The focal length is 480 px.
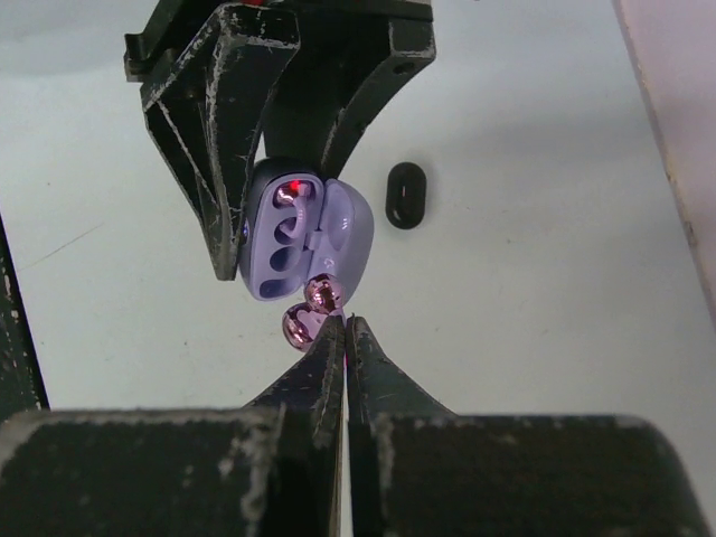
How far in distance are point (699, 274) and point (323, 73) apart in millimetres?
613

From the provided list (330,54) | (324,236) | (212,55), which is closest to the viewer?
(212,55)

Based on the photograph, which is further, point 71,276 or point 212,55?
point 71,276

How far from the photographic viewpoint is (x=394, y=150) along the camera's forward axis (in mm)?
491

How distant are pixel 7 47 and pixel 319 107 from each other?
0.371 metres

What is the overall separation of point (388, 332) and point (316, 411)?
0.394 meters

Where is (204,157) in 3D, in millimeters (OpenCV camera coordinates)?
(-62, -45, 191)

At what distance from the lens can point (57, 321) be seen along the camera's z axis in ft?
1.255

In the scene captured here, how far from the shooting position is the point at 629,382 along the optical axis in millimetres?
546

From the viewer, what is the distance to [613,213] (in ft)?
1.865

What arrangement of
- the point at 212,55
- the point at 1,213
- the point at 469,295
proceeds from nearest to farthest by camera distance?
the point at 212,55 → the point at 1,213 → the point at 469,295

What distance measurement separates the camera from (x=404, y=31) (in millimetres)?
155

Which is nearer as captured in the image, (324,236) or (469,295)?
(324,236)

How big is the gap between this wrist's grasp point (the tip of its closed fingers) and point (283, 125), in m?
0.105

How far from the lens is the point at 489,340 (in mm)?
498

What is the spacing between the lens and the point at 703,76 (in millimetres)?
563

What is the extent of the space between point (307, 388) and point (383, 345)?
38.1cm

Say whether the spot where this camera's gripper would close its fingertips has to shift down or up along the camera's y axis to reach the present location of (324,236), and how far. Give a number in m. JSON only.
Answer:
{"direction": "up", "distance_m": 0.031}

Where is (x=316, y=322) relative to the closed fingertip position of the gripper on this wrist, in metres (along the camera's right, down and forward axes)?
(-0.010, 0.000, 0.005)

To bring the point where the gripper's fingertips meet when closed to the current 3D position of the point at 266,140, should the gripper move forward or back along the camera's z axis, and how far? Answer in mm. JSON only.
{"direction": "forward", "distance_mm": 74}

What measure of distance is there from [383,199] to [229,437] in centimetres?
45.6

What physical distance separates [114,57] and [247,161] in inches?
13.33

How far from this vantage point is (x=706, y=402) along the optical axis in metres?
0.578

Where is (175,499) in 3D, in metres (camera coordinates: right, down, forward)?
(-0.012, 0.015, 0.030)

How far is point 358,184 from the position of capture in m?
0.475

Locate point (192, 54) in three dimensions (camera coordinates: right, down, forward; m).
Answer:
(-0.051, -0.066, 0.146)

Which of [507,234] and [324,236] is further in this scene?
[507,234]
